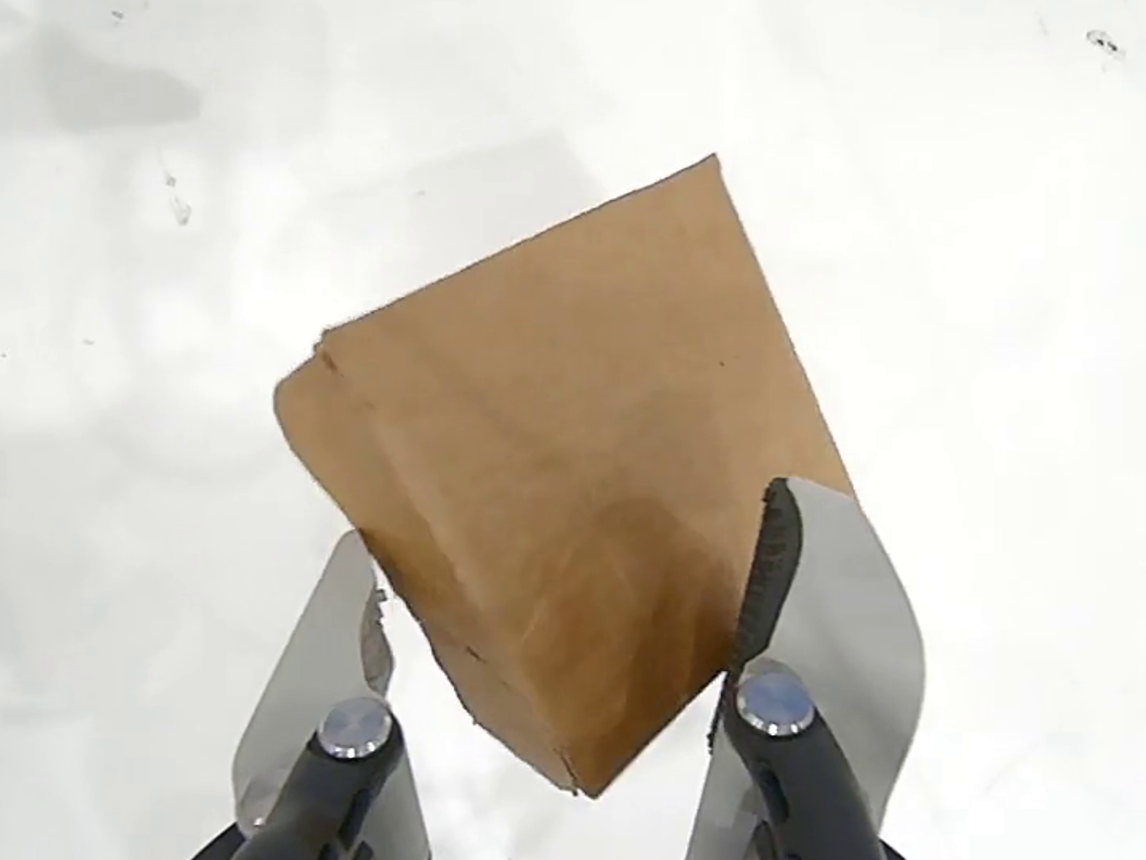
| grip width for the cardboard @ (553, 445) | 8.0 centimetres |
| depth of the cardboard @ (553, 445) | 11.3 centimetres |
